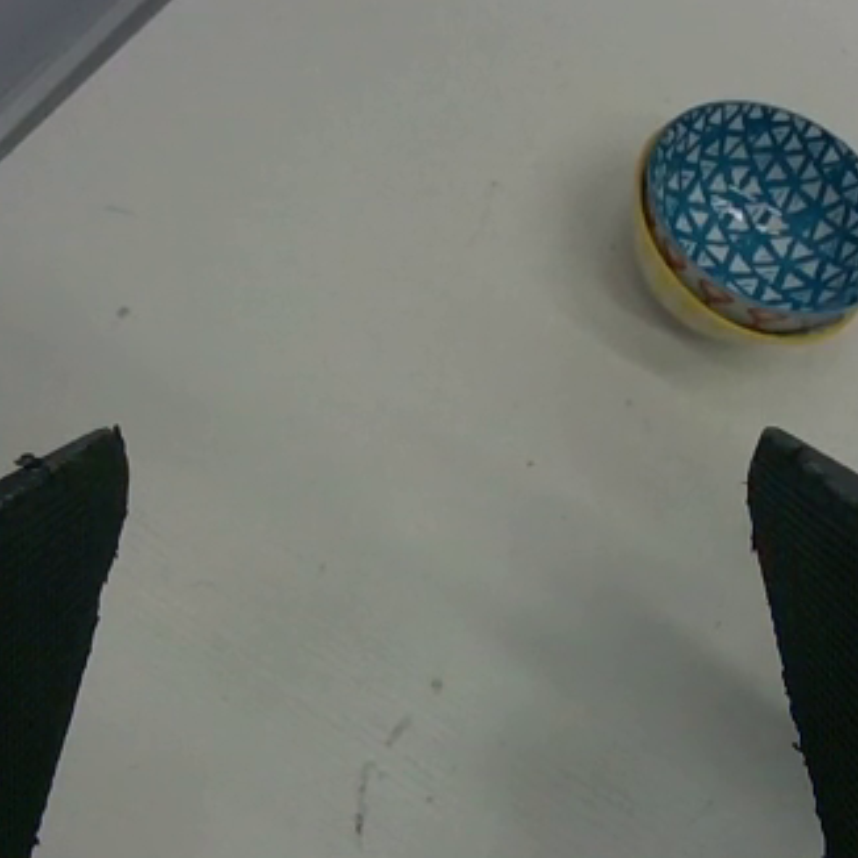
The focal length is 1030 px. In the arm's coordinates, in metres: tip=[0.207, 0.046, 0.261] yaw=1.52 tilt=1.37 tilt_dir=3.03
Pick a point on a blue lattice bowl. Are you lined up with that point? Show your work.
Blue lattice bowl: at (772, 222)
Where the gripper would land if lowered vertically: (245, 748)
Gap right in the image: about 0.224 m
Gap up in the image: about 0.245 m
Image right, in the arm's axes = (cos(yaw), sin(yaw)) = (cos(1.52), sin(1.52)) = (0.051, 0.999)
Image up, in the arm's axes = (-sin(yaw), cos(yaw)) = (-0.999, 0.051)
Move = gap right * image right + gap up * image up = 0.224 * (0.051, 0.999) + 0.245 * (-0.999, 0.051) = (-0.233, 0.236) m
Goal = tip + move = (0.207, 0.046) + (-0.233, 0.236) = (-0.026, 0.282) m
Length of the move = sqrt((-0.233)^2 + 0.236^2) = 0.332 m
Lined up (within 0.02 m)? 0.332 >= 0.02, so no
